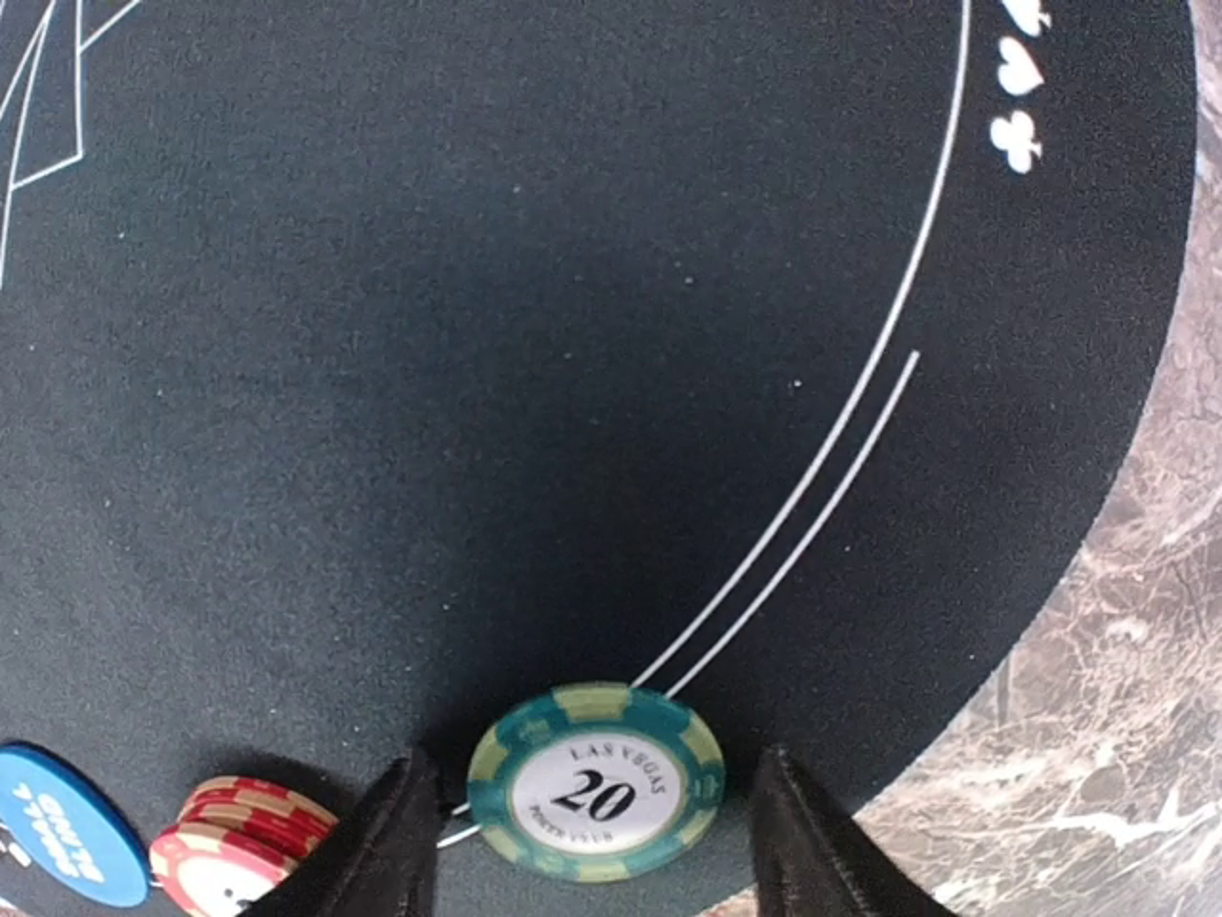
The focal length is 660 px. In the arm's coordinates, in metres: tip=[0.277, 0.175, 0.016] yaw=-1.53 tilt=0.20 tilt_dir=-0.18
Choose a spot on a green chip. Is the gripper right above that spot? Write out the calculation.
Green chip: at (596, 782)
Going straight down, the gripper lands at: (595, 792)
Error right in the image ≈ 0.000 m
Error up in the image ≈ 0.004 m
Image right, in the arm's axes = (cos(yaw), sin(yaw)) = (cos(-1.53), sin(-1.53)) = (0.041, -0.999)
Image up, in the arm's axes = (-sin(yaw), cos(yaw)) = (0.999, 0.041)
Move = error right × image right + error up × image up = 0.000 × (0.041, -0.999) + 0.004 × (0.999, 0.041) = (0.004, 0.000) m
New position = tip + move = (0.277, 0.175) + (0.004, 0.000) = (0.281, 0.175) m
Distance to move = √(0.004² + 0.000²) = 0.004 m
Lined up (within 0.02 m)? 0.004 < 0.02, so yes
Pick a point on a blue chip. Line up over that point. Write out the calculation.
Blue chip: at (90, 841)
Going straight down, the gripper lands at: (595, 792)
Error right in the image ≈ -0.112 m
Error up in the image ≈ -0.031 m
Image right, in the arm's axes = (cos(yaw), sin(yaw)) = (cos(-1.53), sin(-1.53)) = (0.041, -0.999)
Image up, in the arm's axes = (-sin(yaw), cos(yaw)) = (0.999, 0.041)
Move = error right × image right + error up × image up = -0.112 × (0.041, -0.999) + (-0.031) × (0.999, 0.041) = (-0.036, 0.111) m
New position = tip + move = (0.277, 0.175) + (-0.036, 0.111) = (0.241, 0.286) m
Distance to move = √((-0.036)² + 0.111²) = 0.117 m
Already lined up (within 0.02 m)? 0.117 ≥ 0.02, so no
